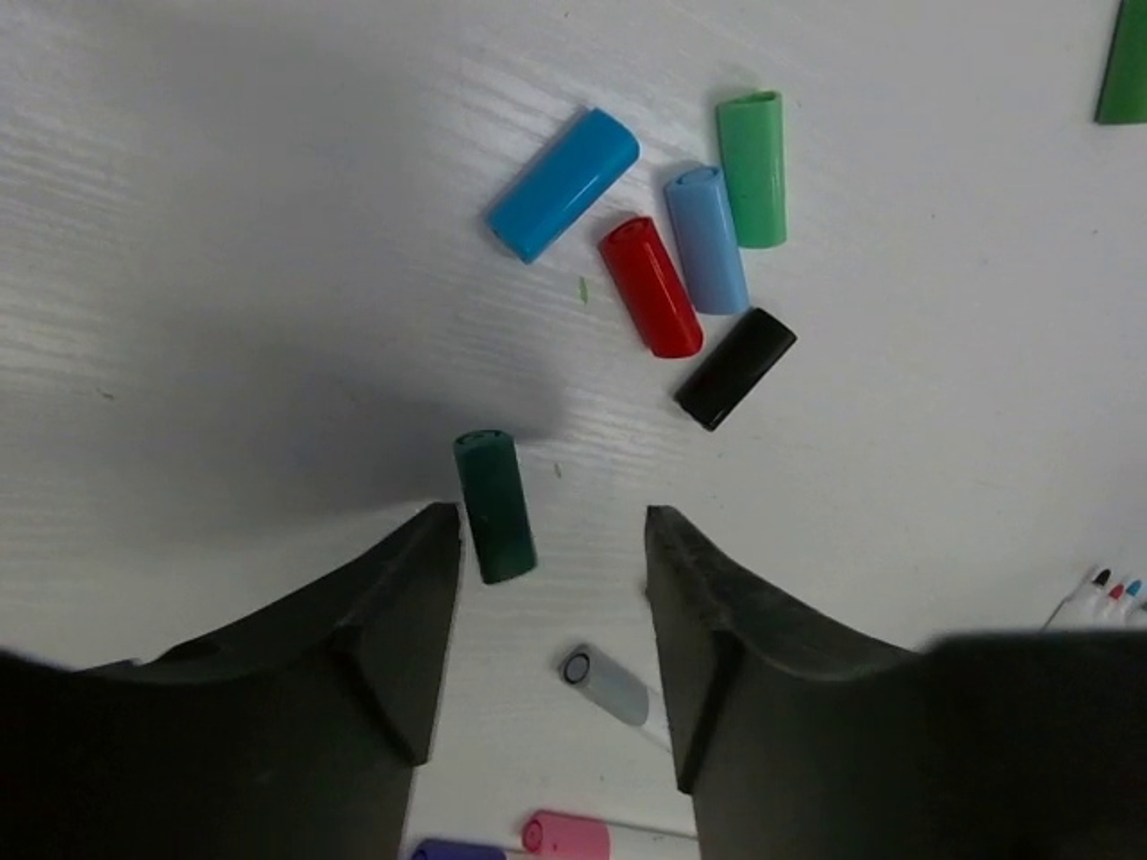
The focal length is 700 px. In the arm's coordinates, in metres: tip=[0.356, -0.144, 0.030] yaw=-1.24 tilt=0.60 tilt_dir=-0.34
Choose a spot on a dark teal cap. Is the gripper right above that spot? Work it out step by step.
Dark teal cap: pixel (497, 506)
Going straight down, the gripper lands at: (525, 482)
Offset right in the picture ≈ -0.009 m
Offset up in the picture ≈ 0.000 m
Picture right, in the arm's axes = (cos(yaw), sin(yaw)) = (cos(-1.24), sin(-1.24)) = (0.325, -0.946)
Picture up, in the arm's axes = (-sin(yaw), cos(yaw)) = (0.946, 0.325)
Move = offset right × picture right + offset up × picture up = -0.009 × (0.325, -0.946) + 0.000 × (0.946, 0.325) = (-0.003, 0.009) m
Goal = tip + move = (0.356, -0.144) + (-0.003, 0.009) = (0.353, -0.135) m
Distance to move = √((-0.003)² + 0.009²) = 0.009 m
Lined up (within 0.02 m)? 0.009 < 0.02, so yes
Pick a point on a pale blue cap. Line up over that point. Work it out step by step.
Pale blue cap: pixel (707, 239)
Going straight down, the gripper lands at: (525, 482)
Offset right in the picture ≈ 0.038 m
Offset up in the picture ≈ 0.053 m
Picture right, in the arm's axes = (cos(yaw), sin(yaw)) = (cos(-1.24), sin(-1.24)) = (0.325, -0.946)
Picture up, in the arm's axes = (-sin(yaw), cos(yaw)) = (0.946, 0.325)
Move = offset right × picture right + offset up × picture up = 0.038 × (0.325, -0.946) + 0.053 × (0.946, 0.325) = (0.062, -0.019) m
Goal = tip + move = (0.356, -0.144) + (0.062, -0.019) = (0.418, -0.163) m
Distance to move = √(0.062² + (-0.019)²) = 0.065 m
Lined up already (within 0.02 m)? 0.065 ≥ 0.02, so no
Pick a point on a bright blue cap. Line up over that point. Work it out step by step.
Bright blue cap: pixel (563, 158)
Going straight down, the gripper lands at: (525, 482)
Offset right in the picture ≈ 0.007 m
Offset up in the picture ≈ 0.070 m
Picture right, in the arm's axes = (cos(yaw), sin(yaw)) = (cos(-1.24), sin(-1.24)) = (0.325, -0.946)
Picture up, in the arm's axes = (-sin(yaw), cos(yaw)) = (0.946, 0.325)
Move = offset right × picture right + offset up × picture up = 0.007 × (0.325, -0.946) + 0.070 × (0.946, 0.325) = (0.068, 0.016) m
Goal = tip + move = (0.356, -0.144) + (0.068, 0.016) = (0.424, -0.128) m
Distance to move = √(0.068² + 0.016²) = 0.070 m
Lined up already (within 0.02 m)? 0.070 ≥ 0.02, so no
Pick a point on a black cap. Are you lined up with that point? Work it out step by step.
Black cap: pixel (735, 368)
Going straight down, the gripper lands at: (525, 482)
Offset right in the picture ≈ 0.050 m
Offset up in the picture ≈ 0.023 m
Picture right, in the arm's axes = (cos(yaw), sin(yaw)) = (cos(-1.24), sin(-1.24)) = (0.325, -0.946)
Picture up, in the arm's axes = (-sin(yaw), cos(yaw)) = (0.946, 0.325)
Move = offset right × picture right + offset up × picture up = 0.050 × (0.325, -0.946) + 0.023 × (0.946, 0.325) = (0.038, -0.040) m
Goal = tip + move = (0.356, -0.144) + (0.038, -0.040) = (0.394, -0.184) m
Distance to move = √(0.038² + (-0.040)²) = 0.055 m
Lined up (within 0.02 m)? 0.055 ≥ 0.02, so no
